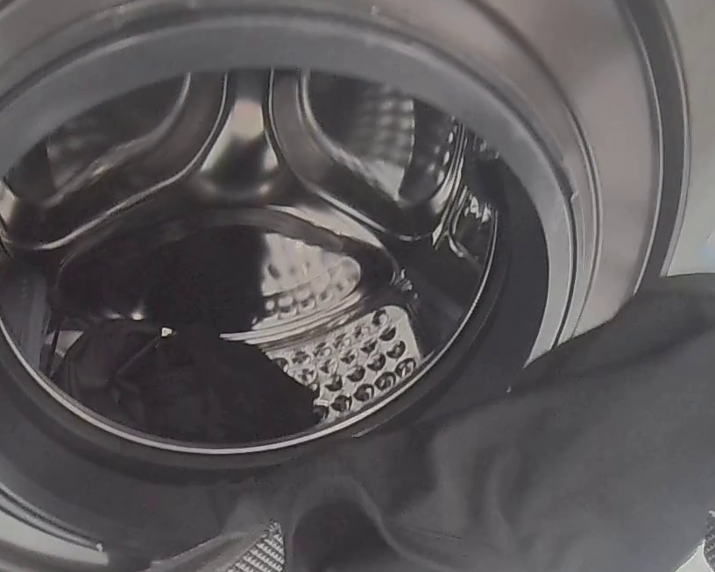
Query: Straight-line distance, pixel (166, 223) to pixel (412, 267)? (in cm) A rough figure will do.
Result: 27 cm.
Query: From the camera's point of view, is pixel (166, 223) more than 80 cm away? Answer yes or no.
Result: No.
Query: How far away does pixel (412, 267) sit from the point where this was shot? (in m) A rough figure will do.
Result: 0.54 m.
